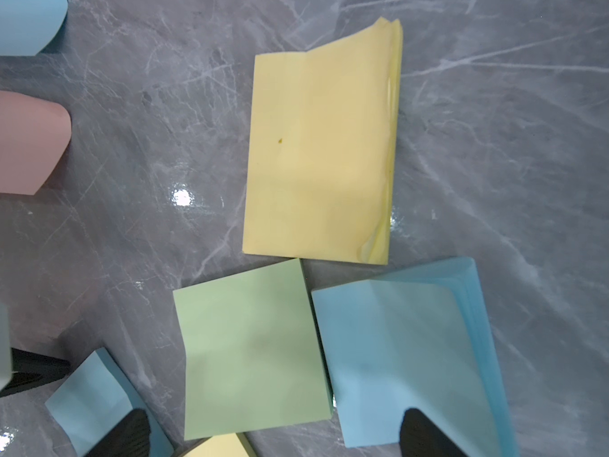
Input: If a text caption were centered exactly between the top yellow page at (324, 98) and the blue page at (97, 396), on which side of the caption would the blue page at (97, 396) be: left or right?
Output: Left
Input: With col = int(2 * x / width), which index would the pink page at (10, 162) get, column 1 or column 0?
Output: Column 0
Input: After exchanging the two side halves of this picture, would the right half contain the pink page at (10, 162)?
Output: Yes
